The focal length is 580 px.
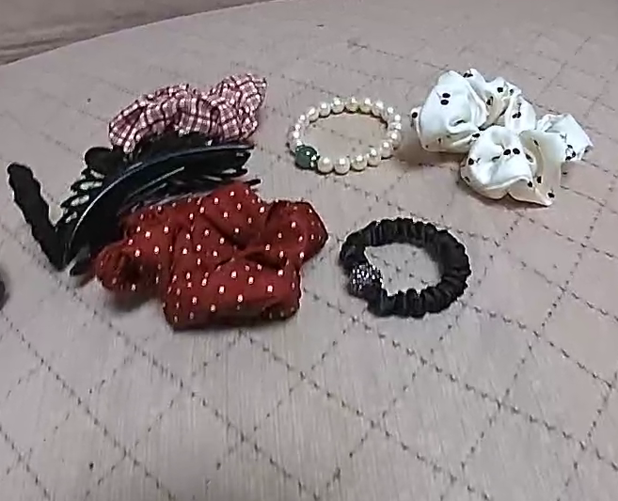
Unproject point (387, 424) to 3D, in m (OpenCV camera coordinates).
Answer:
(0.028, 0.060, 0.195)

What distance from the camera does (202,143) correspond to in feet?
0.940

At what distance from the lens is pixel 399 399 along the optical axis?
202mm

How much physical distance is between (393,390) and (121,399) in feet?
0.351

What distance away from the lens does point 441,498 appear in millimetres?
171

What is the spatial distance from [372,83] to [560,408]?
253 mm

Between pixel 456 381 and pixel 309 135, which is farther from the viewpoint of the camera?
pixel 309 135

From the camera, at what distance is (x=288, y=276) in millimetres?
224

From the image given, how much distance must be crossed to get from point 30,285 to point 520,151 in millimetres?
252

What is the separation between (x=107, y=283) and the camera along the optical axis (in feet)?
0.775

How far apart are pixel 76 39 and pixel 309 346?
20.57 inches

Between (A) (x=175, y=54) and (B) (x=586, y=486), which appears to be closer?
(B) (x=586, y=486)

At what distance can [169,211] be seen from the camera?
26.3 centimetres

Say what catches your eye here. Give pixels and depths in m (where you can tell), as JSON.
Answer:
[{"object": "checked scrunchie", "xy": [190, 107], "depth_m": 0.288}, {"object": "black scrunchie", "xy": [406, 265], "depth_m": 0.254}, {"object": "white dotted scrunchie", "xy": [500, 135], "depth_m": 0.270}, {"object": "pearl bracelet", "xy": [345, 135]}, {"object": "red dotted scrunchie", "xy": [218, 258], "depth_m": 0.240}]

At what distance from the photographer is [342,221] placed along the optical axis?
28.1 centimetres

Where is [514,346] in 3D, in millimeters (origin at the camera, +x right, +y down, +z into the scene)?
(80, 34, 212)

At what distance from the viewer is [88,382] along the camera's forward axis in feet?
0.737

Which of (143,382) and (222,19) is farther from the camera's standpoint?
(222,19)
